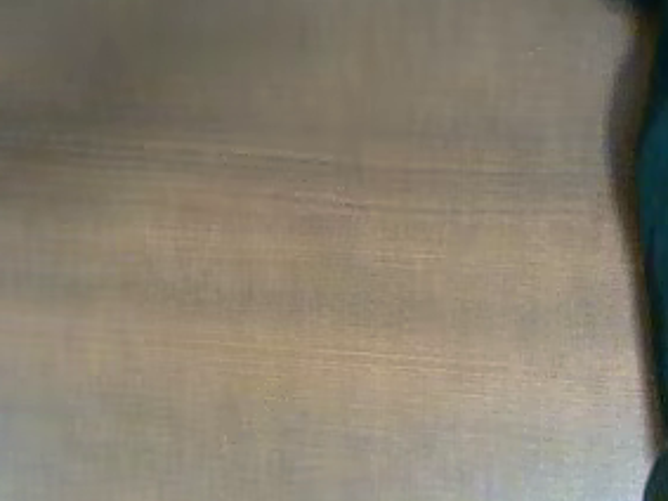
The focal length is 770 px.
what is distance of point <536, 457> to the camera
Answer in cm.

34.2 cm from the camera.

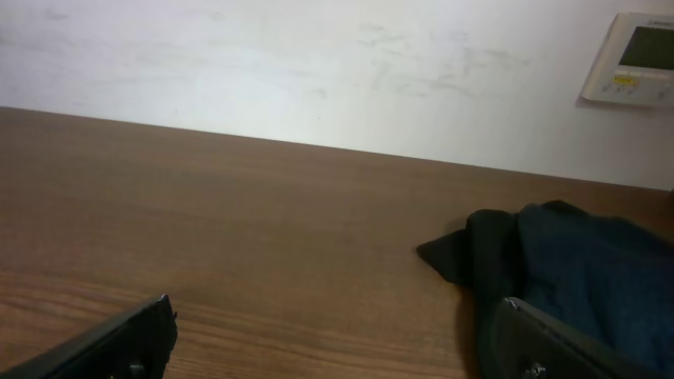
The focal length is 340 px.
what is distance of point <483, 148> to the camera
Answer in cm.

59.6 cm from the camera.

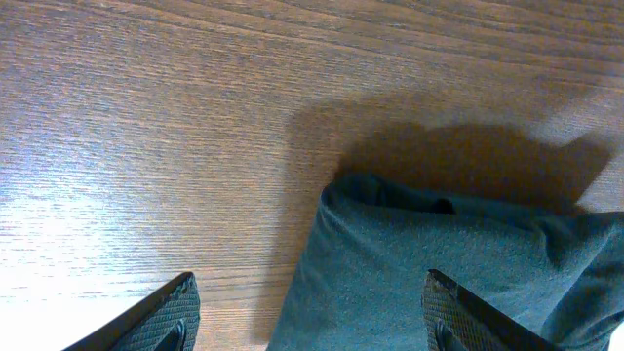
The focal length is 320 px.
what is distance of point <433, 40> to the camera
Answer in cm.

16.0 cm from the camera.

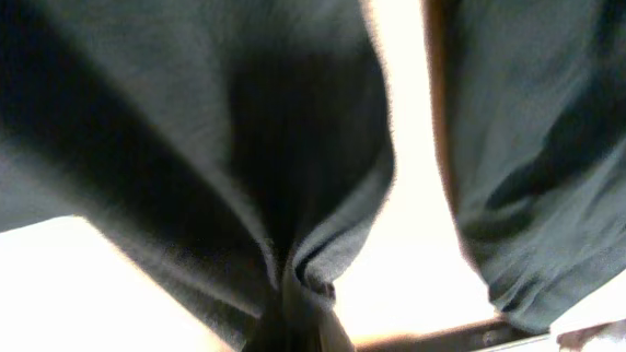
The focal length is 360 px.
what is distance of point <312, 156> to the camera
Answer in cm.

14.3 cm from the camera.

